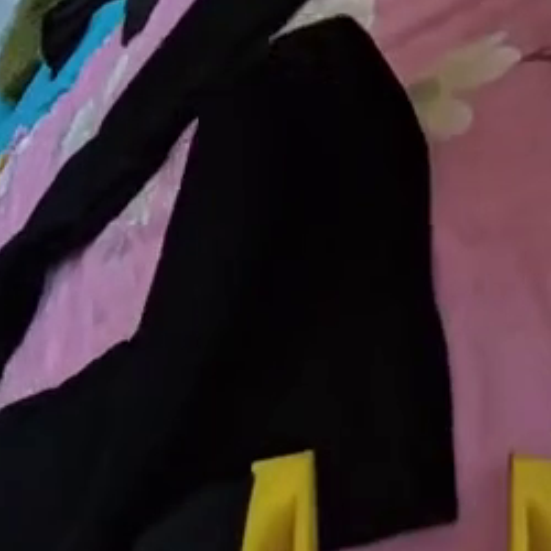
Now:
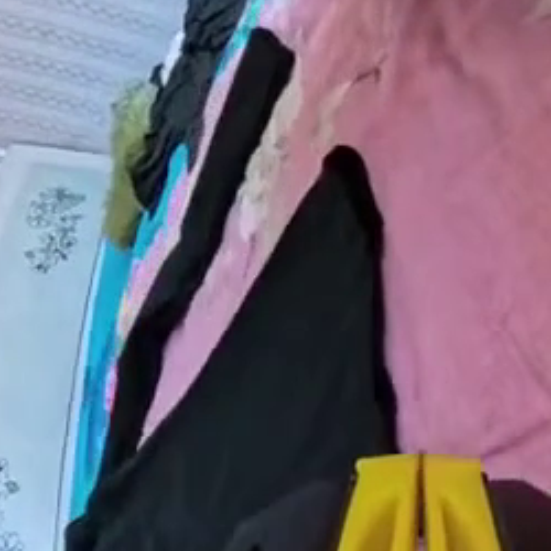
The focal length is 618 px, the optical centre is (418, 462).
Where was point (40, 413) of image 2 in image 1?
out of view
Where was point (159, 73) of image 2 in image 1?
out of view
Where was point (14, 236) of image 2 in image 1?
out of view
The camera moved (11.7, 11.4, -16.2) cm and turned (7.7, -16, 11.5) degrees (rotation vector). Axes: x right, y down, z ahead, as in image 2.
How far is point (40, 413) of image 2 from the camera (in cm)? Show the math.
Match in image 1: out of view, so can't triangulate
Depth ≈ 154.5 cm
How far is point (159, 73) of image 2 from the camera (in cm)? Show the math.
Match in image 1: out of view, so can't triangulate
Depth ≈ 135.4 cm
